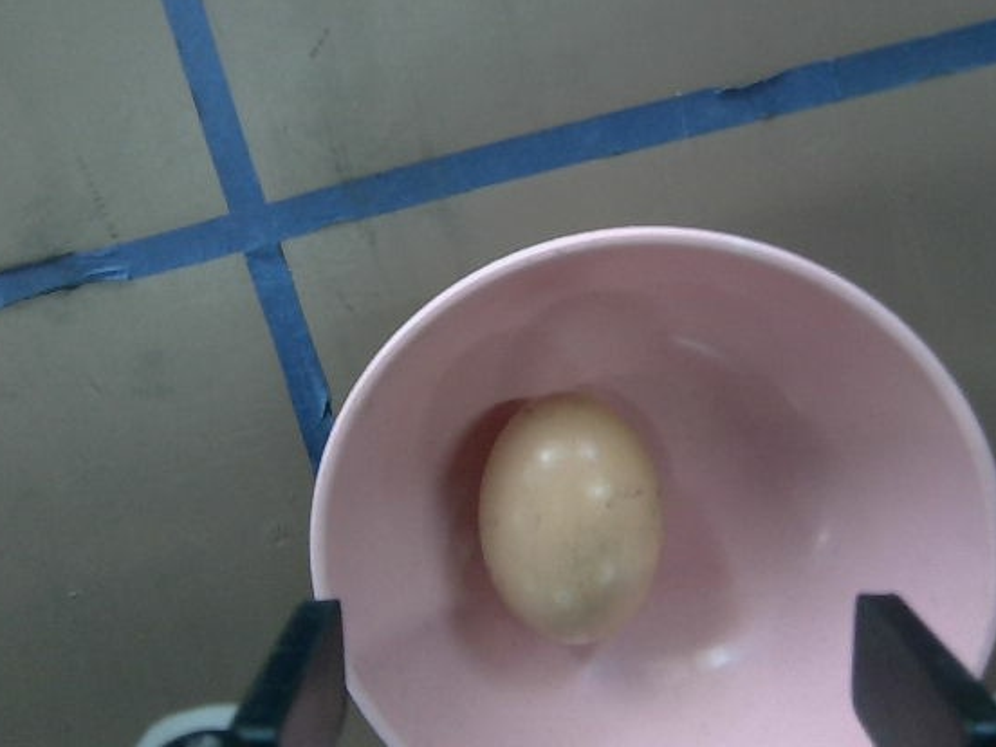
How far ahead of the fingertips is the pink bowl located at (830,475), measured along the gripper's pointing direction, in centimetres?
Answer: 3.4 centimetres
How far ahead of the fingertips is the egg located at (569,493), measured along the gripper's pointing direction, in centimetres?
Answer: 2.6 centimetres
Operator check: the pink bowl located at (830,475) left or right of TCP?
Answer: right
